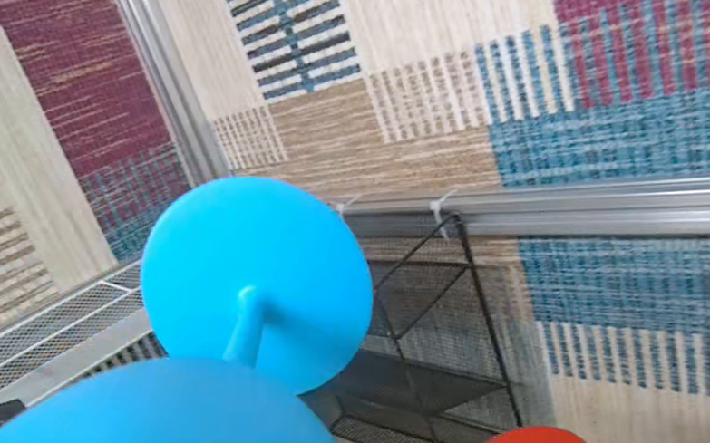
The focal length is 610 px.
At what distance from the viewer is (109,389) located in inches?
3.64

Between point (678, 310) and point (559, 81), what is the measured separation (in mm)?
203

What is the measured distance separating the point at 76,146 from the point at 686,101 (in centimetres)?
63.4

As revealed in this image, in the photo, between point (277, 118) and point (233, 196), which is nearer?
point (233, 196)

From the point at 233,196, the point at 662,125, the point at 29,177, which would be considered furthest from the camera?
the point at 29,177

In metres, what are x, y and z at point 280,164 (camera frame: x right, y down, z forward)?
(-0.086, -0.057, 0.760)

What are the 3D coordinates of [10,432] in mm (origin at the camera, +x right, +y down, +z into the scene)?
(-48, 28, 85)

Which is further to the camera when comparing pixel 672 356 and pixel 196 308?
pixel 672 356

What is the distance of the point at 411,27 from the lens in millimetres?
557

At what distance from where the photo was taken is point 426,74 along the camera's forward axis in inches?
22.37

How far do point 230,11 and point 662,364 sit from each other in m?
0.550

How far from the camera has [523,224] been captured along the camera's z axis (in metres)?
0.504

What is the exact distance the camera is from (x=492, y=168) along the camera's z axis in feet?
1.842

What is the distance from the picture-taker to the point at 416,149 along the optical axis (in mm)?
610

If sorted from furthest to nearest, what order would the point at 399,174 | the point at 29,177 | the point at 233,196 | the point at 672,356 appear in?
the point at 29,177, the point at 399,174, the point at 672,356, the point at 233,196

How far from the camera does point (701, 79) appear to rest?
1.378 ft

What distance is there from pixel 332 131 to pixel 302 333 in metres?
0.494

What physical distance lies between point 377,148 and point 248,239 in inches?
17.94

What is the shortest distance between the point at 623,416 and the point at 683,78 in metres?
0.308

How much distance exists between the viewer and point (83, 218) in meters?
0.750

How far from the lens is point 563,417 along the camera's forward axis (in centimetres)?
62.2

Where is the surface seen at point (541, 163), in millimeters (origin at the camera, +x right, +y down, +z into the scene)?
(159, -43, 526)

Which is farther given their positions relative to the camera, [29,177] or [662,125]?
[29,177]
